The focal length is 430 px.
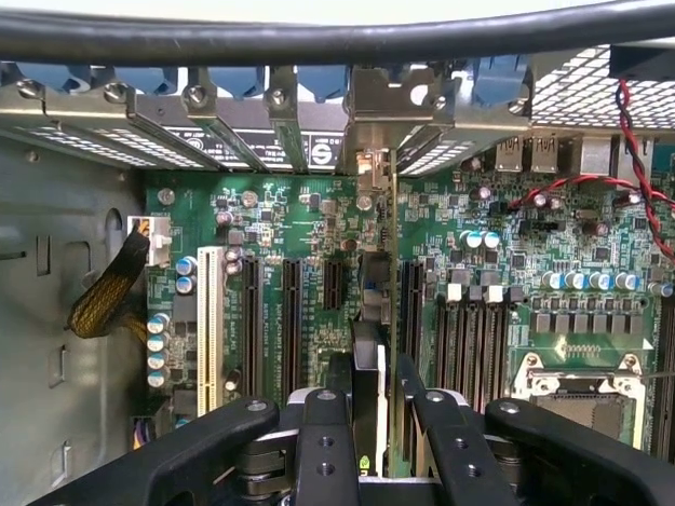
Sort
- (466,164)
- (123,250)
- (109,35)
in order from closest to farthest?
(109,35), (123,250), (466,164)

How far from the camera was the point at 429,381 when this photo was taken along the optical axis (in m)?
0.224

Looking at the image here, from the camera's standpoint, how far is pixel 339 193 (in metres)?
0.219

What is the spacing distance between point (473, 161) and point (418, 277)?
63mm

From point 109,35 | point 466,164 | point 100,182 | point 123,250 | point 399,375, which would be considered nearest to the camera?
point 109,35

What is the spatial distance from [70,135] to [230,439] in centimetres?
10.1

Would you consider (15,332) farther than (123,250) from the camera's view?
No

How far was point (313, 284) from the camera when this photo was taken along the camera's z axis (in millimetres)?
220

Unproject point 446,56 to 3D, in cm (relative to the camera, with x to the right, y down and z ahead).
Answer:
(1.8, -3.3, 7.1)

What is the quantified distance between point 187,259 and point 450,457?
16.9cm

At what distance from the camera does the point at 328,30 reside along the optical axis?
67 millimetres

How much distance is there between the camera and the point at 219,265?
21.1 centimetres

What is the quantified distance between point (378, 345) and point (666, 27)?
0.341ft

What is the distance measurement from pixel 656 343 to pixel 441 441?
21.3cm

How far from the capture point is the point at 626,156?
193mm

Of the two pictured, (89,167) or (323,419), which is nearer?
(323,419)

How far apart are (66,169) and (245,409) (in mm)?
122

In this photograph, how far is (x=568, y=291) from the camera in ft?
0.739

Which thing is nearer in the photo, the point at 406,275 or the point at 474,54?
the point at 474,54

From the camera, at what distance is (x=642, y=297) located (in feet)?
0.746

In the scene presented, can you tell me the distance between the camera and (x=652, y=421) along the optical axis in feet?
0.761

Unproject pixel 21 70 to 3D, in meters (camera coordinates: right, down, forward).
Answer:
(-0.070, -0.040, 0.093)

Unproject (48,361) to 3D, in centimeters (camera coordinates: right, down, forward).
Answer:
(-10.6, 4.0, 15.3)
